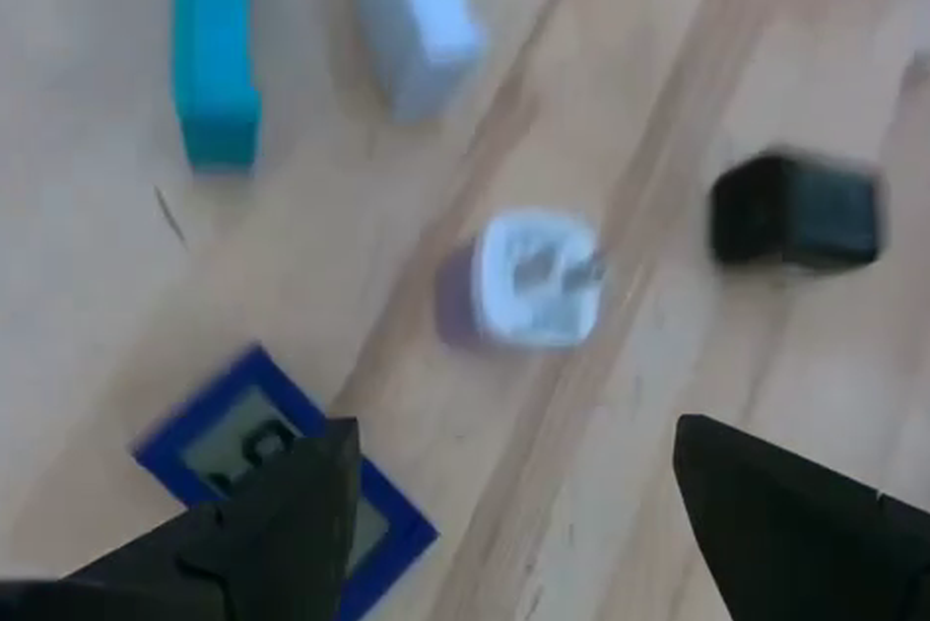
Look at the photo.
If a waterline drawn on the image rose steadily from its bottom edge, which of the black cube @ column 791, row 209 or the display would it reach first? the display
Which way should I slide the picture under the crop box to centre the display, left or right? right
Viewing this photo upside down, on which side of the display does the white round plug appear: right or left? left
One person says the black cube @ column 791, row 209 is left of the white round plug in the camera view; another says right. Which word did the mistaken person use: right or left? left
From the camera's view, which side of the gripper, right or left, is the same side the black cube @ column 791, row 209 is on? right
